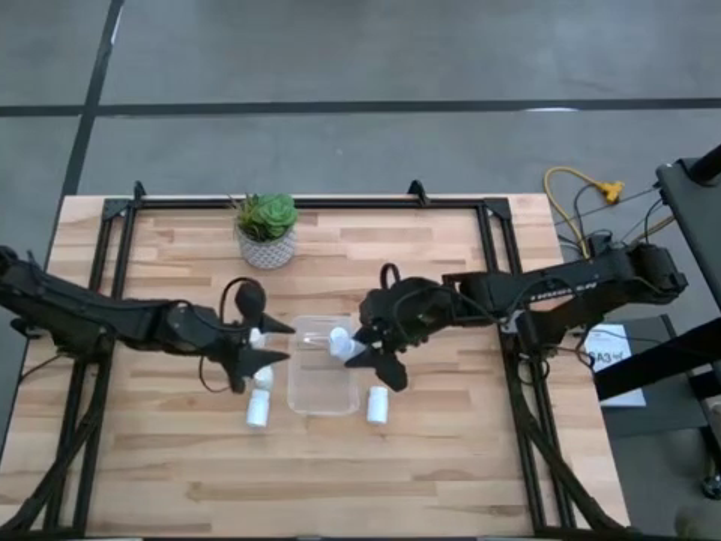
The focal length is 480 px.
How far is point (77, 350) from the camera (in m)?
0.905
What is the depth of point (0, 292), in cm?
67.1
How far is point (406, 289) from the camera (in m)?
0.697
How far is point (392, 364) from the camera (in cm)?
73.4
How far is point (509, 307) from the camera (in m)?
0.687
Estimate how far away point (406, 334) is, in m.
0.764
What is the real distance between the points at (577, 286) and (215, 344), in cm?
54.1
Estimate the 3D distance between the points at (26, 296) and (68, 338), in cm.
22.7
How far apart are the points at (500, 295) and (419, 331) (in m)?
0.133
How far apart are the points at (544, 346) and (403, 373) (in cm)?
33.3
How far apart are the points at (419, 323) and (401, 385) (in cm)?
10.0
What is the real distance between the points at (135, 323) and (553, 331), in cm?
72.5
